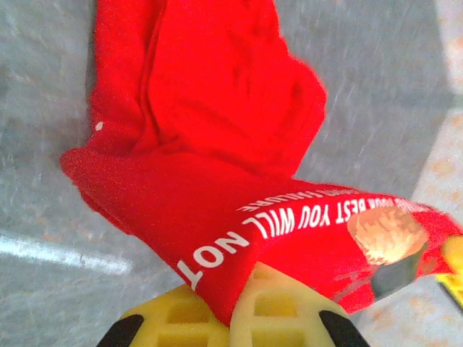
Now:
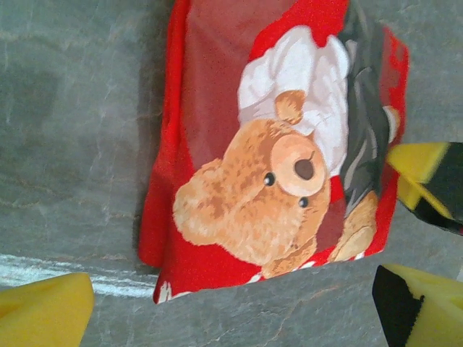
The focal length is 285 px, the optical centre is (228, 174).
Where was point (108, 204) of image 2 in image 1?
[15, 17]
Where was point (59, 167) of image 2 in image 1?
out of view
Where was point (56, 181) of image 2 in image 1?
out of view
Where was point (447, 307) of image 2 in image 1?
on the gripper
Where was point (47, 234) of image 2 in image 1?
out of view
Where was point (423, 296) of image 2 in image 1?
on the gripper
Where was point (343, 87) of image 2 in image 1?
out of view
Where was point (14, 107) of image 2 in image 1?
out of view
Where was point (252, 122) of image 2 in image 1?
out of view
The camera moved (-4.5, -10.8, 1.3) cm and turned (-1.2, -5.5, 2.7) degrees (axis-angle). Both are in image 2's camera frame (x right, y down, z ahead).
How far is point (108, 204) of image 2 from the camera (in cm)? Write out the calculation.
Match in image 1: (15, 17)
Lens distortion: small
Without the rotation = (15, 17) rotated by (1.2, 5.5, -2.7) degrees = (46, 29)
Parallax in y = 29 - 204 = -175 px
Pixels from centre = 29 - 174 = -145 px
Depth = (focal length * move down - pixels from centre * move ahead) / parallax = (285 * (-10.8) - (-145) * 1.3) / (-175) = (-3078 - (-188.5)) / (-175) = -2889.5 / (-175) = 16.5 cm
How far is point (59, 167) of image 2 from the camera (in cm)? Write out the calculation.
Match in image 1: out of view, so can't triangulate
Estimated depth ≈ 14.5 cm
